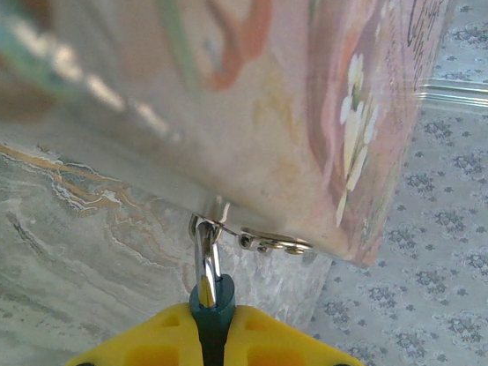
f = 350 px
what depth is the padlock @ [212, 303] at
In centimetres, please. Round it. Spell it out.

eight centimetres

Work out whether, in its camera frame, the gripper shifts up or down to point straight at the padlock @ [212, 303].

up

